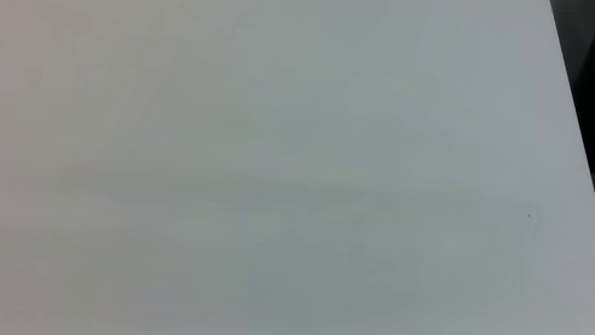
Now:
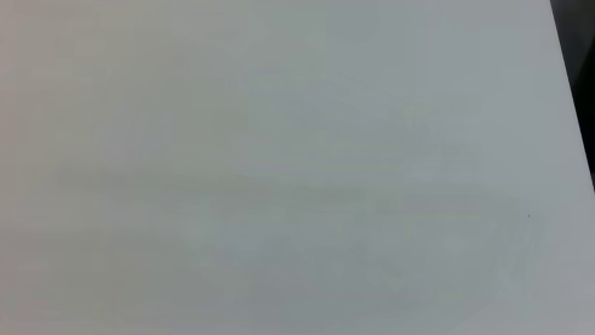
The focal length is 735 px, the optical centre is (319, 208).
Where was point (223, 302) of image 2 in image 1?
[223, 302]
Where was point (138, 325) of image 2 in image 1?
[139, 325]
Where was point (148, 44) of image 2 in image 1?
[148, 43]
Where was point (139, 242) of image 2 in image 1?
[140, 241]
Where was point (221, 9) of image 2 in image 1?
[221, 8]
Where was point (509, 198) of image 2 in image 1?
[509, 198]
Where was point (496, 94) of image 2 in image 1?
[495, 93]
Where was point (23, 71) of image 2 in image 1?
[24, 70]
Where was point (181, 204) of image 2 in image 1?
[181, 203]
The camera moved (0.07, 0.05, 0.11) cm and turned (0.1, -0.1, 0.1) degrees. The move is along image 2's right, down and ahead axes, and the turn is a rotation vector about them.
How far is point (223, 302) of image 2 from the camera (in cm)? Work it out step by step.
Same point in image 1: (223, 302)
Lens distortion: small
Without the rotation = (223, 302) rotated by (-0.1, 0.1, -0.1) degrees = (224, 303)
Disparity in x = 224 - 223 = 1 px, too small to triangulate
Estimated depth: about 45.9 cm
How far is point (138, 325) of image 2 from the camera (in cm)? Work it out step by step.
Same point in image 1: (139, 325)
Lens distortion: small
Without the rotation = (139, 325) rotated by (-0.1, 0.1, -0.1) degrees = (141, 327)
Disparity in x = 141 - 138 = 3 px, too small to triangulate
Estimated depth: about 44.5 cm
